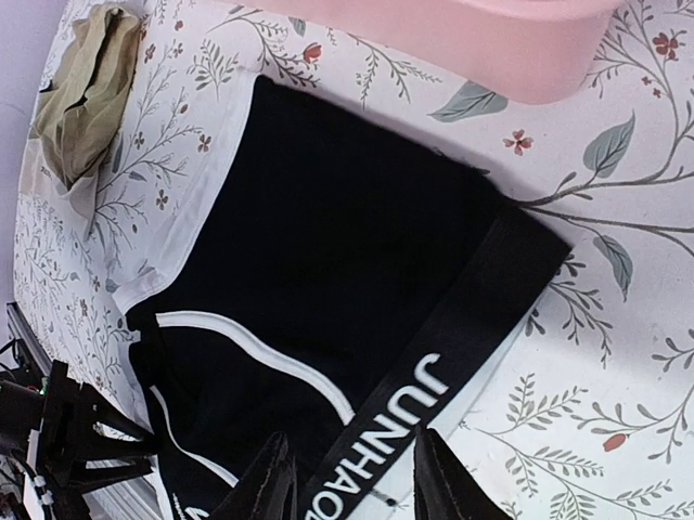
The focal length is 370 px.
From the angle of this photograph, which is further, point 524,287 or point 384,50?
point 384,50

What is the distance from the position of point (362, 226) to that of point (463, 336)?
0.205 feet

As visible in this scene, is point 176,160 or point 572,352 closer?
point 572,352

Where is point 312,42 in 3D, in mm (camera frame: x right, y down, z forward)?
(-19, -115, 175)

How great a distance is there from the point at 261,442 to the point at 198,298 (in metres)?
0.093

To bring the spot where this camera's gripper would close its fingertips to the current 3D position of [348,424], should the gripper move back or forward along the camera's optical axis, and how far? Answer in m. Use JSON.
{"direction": "forward", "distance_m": 0.070}

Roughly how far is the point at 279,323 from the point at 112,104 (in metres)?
0.245

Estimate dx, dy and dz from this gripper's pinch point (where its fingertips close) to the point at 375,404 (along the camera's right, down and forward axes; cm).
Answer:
(1.1, 1.4, 6.4)

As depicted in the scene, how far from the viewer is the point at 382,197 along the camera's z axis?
0.154 m

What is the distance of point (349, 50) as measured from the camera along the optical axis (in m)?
0.165

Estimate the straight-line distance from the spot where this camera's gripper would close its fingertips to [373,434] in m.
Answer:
0.072

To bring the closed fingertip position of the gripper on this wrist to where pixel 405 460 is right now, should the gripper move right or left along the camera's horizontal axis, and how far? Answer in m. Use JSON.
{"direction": "right", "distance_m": 0.025}

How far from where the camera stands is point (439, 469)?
0.231 ft

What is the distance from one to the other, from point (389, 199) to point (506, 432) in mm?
114

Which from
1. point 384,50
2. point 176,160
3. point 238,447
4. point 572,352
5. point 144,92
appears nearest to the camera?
point 572,352

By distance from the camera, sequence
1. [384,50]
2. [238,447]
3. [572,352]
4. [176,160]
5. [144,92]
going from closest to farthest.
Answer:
[572,352], [384,50], [238,447], [176,160], [144,92]

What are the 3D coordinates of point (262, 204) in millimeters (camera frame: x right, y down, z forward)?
(-44, -27, 184)

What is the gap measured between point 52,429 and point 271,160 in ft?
0.738

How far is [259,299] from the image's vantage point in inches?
7.39

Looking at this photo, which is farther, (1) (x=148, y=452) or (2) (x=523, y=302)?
(1) (x=148, y=452)

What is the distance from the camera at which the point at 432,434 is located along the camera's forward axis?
0.085 meters

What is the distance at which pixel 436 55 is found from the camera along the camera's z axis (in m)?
0.125

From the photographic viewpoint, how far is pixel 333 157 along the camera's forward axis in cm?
16.4

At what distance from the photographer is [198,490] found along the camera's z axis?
22.3 cm

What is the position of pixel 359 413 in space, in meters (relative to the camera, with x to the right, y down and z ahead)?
(0.005, 0.072, 0.161)

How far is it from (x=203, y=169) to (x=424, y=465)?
0.657 ft

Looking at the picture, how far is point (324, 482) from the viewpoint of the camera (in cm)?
17.0
